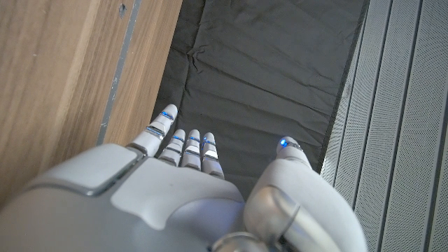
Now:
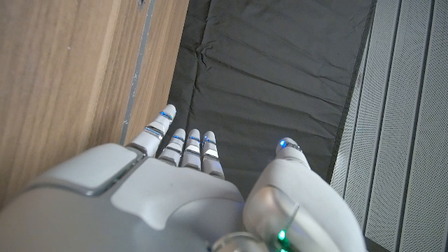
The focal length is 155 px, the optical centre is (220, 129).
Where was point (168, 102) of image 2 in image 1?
[156, 104]
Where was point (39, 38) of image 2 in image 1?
out of view
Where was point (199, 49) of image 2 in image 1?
[190, 52]
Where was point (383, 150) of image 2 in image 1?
[369, 156]
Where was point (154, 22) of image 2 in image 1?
[138, 26]
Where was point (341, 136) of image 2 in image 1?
[327, 144]
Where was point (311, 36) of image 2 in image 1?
[301, 46]
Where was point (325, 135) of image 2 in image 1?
[312, 142]
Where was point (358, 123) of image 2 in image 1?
[346, 132]
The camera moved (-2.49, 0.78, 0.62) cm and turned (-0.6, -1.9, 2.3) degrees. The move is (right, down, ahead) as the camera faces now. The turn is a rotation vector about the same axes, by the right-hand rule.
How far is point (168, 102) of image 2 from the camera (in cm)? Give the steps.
In image 1: (156, 104)
Lens distortion: small
With the camera's turn undone = (156, 104) rotated by (0.6, 1.9, -2.3) degrees = (161, 105)
Shift in x = 161 - 168 = -7 px, too small to triangulate
Estimated depth: about 55.7 cm
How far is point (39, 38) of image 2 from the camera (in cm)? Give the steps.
In image 1: out of view, so can't triangulate
Estimated depth: about 8.9 cm
